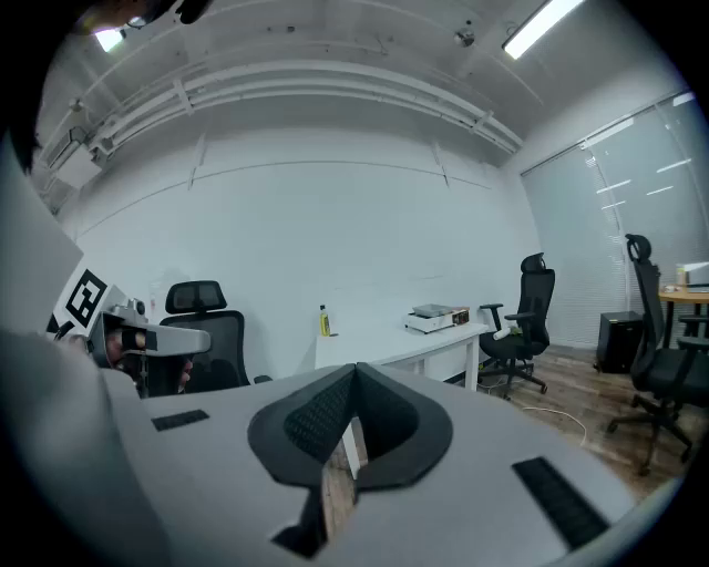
please estimate depth for the surface at (201, 291)
Roughly is fine.

780mm

The surface at (422, 315) or the surface at (376, 168): which one is farther away from the camera?

The surface at (376, 168)

What is the distance between the camera and the surface at (265, 333)? Roughly is fine.

1097mm

how much further back is the surface at (402, 156) compared to the surface at (306, 134)
Roughly is fine.

221mm

